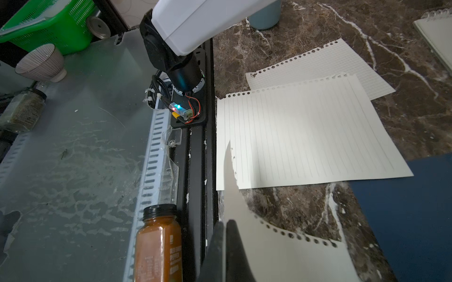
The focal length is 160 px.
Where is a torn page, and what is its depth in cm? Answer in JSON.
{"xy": [281, 249], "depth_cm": 19.2}
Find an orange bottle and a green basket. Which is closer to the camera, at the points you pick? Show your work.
Orange bottle: at (159, 246), depth ≈ 17.8 cm
Green basket: at (48, 24), depth ≈ 40.4 cm
Comparison: 17.8 < 40.4
Closer: orange bottle
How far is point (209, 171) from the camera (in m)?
0.255
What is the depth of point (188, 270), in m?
0.201
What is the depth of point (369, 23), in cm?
32.9
